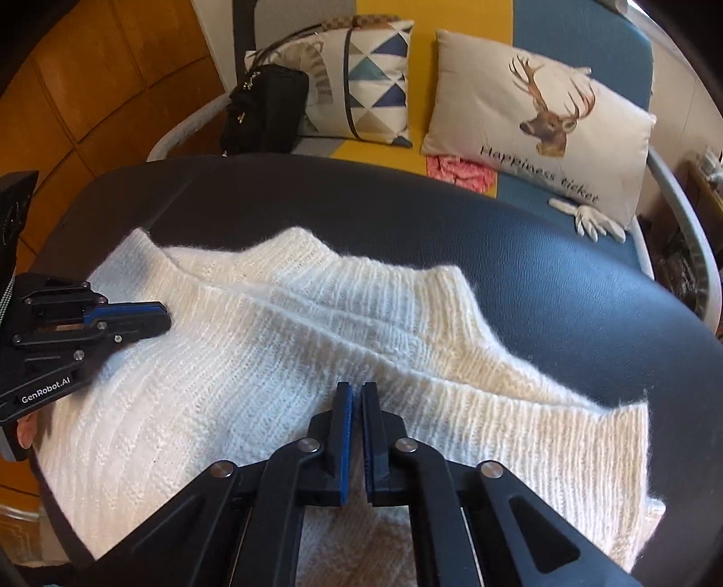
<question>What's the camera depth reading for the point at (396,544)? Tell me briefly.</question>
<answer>I'd say 8.6 cm.</answer>
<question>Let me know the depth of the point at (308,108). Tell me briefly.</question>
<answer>About 50.3 cm.</answer>
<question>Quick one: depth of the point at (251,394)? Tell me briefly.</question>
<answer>12.4 cm, roughly.</answer>
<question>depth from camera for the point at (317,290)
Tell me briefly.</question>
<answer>Roughly 15.5 cm.</answer>
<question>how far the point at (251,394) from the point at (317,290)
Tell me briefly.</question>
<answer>About 6.8 cm apart.</answer>
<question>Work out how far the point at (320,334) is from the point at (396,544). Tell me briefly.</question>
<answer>Roughly 10.5 cm in a straight line.</answer>
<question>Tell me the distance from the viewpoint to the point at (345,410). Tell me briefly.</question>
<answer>The point at (345,410) sits about 9.3 cm away.</answer>
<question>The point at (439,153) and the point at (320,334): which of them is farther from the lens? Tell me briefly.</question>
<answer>The point at (439,153) is further.</answer>
